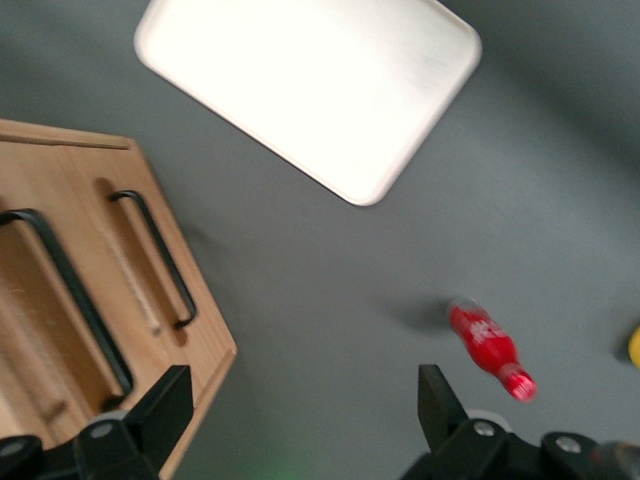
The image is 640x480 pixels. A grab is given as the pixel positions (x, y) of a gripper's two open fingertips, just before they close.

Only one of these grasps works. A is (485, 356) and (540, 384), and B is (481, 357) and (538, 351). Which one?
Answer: A

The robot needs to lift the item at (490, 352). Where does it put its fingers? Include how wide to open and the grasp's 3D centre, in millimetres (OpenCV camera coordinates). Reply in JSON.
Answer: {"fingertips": [[476, 372], [545, 365]], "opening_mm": 75, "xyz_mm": [203, 140, 418]}

